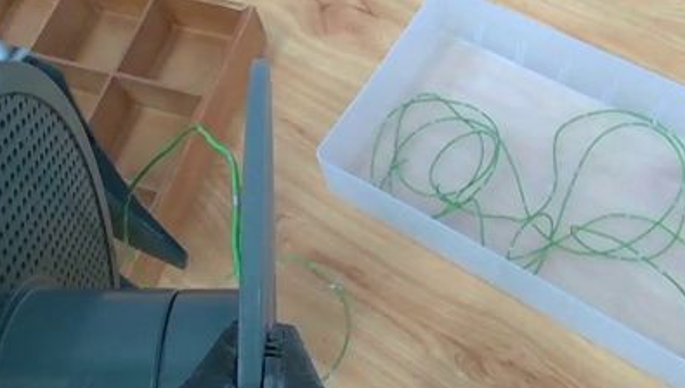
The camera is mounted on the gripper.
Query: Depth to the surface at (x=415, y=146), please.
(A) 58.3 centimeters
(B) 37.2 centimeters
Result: A
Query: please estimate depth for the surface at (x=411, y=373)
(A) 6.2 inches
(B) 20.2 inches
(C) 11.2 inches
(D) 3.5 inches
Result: B
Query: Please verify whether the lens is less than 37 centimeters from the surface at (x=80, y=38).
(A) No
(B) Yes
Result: A
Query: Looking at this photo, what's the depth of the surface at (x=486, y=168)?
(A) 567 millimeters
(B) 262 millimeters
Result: A
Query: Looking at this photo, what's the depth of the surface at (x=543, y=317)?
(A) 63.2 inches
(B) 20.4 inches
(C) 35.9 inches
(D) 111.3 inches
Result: B
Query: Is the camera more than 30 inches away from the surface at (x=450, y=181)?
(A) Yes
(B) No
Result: B
